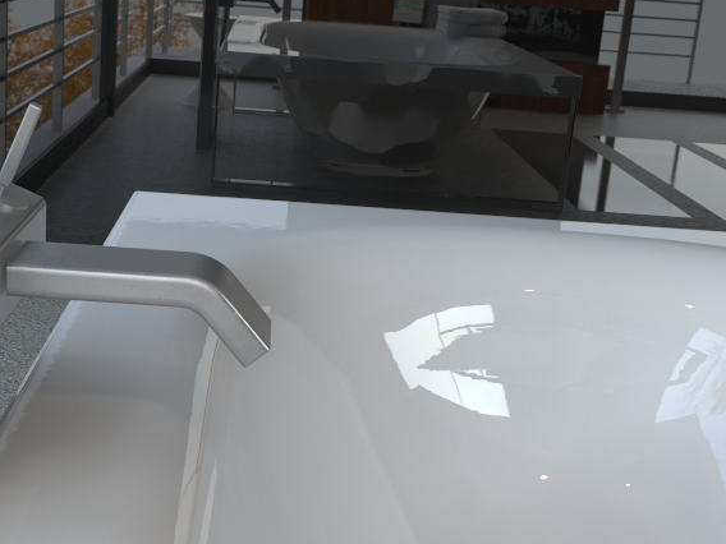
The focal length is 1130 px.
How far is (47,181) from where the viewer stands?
2951 millimetres

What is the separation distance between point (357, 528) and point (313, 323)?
0.89 feet

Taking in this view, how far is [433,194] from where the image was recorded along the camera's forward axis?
3.03 m

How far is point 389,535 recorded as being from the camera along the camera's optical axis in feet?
5.02

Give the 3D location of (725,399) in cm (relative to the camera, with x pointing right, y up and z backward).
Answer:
(52, -18, -167)

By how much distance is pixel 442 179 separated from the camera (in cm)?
302

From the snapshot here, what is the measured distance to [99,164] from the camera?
2946mm

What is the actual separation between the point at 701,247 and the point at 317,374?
0.64 metres

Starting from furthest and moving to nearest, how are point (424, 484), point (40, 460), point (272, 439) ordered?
1. point (424, 484)
2. point (272, 439)
3. point (40, 460)

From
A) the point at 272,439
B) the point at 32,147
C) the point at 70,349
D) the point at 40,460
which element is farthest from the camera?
the point at 32,147

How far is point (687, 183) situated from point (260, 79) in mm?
1162

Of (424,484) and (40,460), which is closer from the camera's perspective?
(40,460)

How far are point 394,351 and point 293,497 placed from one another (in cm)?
33

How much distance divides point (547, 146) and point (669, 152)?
0.32 m

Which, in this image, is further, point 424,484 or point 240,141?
point 240,141

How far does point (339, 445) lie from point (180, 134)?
5.25 feet

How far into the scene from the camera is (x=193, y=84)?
291 centimetres

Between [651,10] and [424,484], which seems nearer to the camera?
[424,484]

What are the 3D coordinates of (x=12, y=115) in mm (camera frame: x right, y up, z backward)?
(-917, 409, -2895)

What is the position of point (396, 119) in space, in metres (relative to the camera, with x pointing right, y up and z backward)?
(0.09, 0.40, -2.97)

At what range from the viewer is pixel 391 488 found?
157cm

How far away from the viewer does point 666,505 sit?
1.66m

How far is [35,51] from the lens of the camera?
2.85 m
